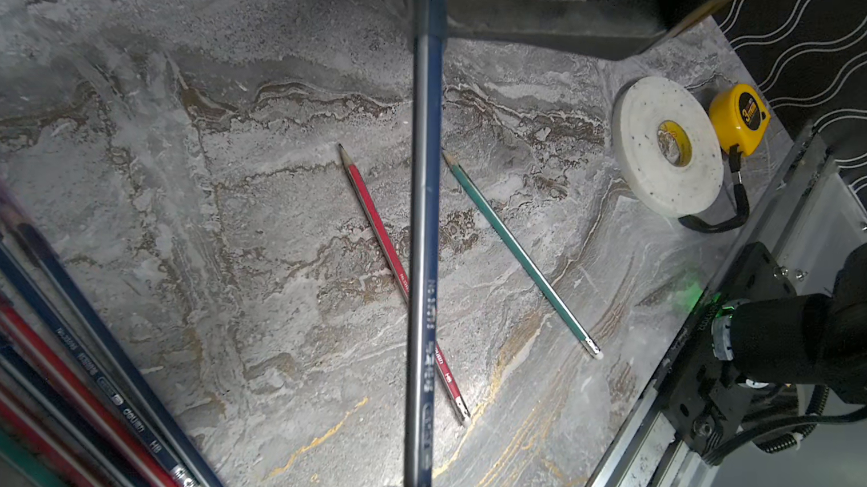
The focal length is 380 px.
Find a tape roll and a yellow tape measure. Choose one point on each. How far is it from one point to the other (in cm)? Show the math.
Tape roll: at (664, 144), depth ≈ 35.0 cm
Yellow tape measure: at (736, 113), depth ≈ 34.7 cm
Difference across the image ≈ 6.9 cm
Depth difference = 35.0 − 34.7 = 0.3 cm
Straight-line distance = √(difference across the image² + depth difference²) = √(6.9² + 0.3²) = 6.9 cm
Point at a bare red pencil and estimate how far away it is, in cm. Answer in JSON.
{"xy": [348, 163], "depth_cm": 24.2}
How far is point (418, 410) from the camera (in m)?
0.09
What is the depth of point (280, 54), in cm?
23.9
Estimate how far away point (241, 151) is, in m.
0.22
